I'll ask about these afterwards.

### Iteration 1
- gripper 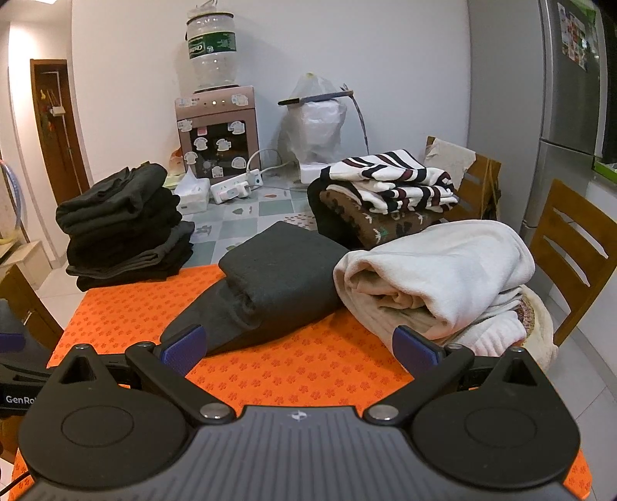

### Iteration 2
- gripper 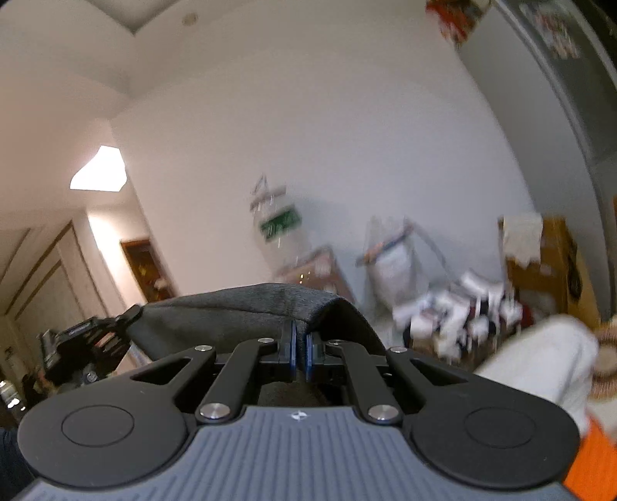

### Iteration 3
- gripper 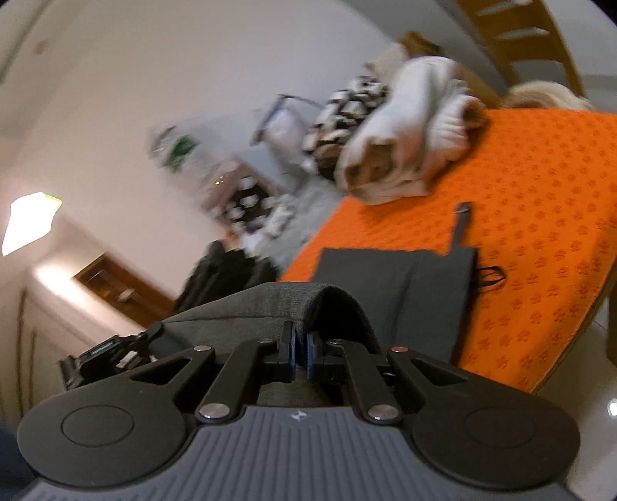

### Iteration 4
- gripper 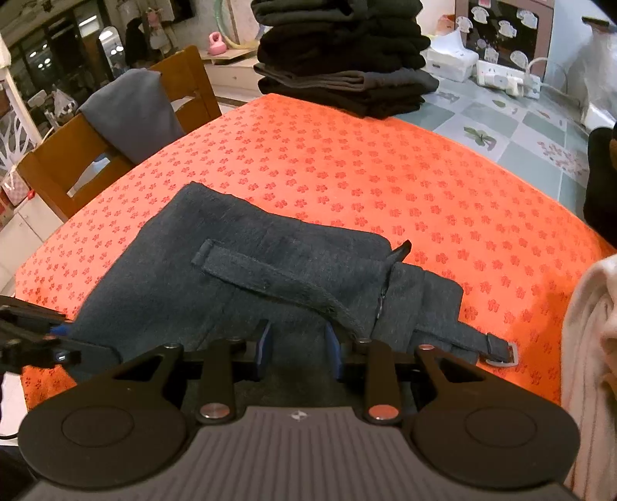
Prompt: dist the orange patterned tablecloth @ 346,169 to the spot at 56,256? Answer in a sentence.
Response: The real-world distance between the orange patterned tablecloth @ 346,169 and the spot at 56,256 is approximately 0.396 metres.

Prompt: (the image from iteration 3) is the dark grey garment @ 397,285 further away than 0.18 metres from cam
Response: yes

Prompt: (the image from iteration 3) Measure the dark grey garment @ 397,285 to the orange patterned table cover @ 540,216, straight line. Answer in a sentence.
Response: The actual distance between the dark grey garment @ 397,285 and the orange patterned table cover @ 540,216 is close to 0.185 metres.

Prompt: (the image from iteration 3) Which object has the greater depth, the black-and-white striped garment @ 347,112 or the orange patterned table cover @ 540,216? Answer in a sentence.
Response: Seen from the camera, of the black-and-white striped garment @ 347,112 and the orange patterned table cover @ 540,216 the further one is the black-and-white striped garment.

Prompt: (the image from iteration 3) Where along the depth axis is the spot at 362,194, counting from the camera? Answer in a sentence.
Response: From the lens, the spot at 362,194 is about 0.540 metres away.

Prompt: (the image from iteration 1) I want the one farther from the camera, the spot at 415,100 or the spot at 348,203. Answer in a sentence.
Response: Of the spot at 415,100 and the spot at 348,203, the more distant from the viewpoint is the spot at 415,100.

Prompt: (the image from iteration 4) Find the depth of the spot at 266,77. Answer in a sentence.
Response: The spot at 266,77 appears at a camera distance of 0.461 metres.

